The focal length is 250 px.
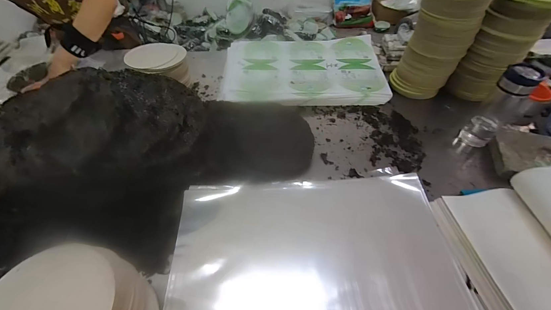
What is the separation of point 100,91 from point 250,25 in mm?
1092

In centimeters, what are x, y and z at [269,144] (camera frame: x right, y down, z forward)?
(-1.4, -2.7, 64.6)

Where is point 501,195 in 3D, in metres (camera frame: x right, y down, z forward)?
(0.454, 0.082, 0.509)

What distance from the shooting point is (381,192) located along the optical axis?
0.551m

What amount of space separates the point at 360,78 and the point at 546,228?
546mm

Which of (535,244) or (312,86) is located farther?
(312,86)

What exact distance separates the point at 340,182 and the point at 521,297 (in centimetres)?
35.9

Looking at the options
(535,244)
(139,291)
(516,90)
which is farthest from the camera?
(516,90)

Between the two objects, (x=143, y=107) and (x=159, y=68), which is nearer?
(x=143, y=107)

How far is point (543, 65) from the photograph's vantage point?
813mm

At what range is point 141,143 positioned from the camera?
0.420 m

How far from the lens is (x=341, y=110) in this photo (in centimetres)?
75.4

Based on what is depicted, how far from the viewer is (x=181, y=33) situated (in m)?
2.114

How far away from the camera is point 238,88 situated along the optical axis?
0.766 metres

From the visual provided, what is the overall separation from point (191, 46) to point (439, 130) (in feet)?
5.493

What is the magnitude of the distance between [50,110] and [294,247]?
0.553 metres

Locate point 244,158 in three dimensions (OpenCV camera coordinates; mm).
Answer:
(-75, 8, 629)

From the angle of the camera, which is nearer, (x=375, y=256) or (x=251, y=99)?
(x=375, y=256)

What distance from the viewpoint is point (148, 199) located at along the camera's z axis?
516 mm

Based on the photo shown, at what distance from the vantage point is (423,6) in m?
0.662

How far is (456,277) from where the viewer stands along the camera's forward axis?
0.435 metres

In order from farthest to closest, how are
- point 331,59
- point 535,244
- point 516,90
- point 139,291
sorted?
point 331,59, point 516,90, point 535,244, point 139,291

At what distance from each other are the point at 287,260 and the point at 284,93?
47.0 cm
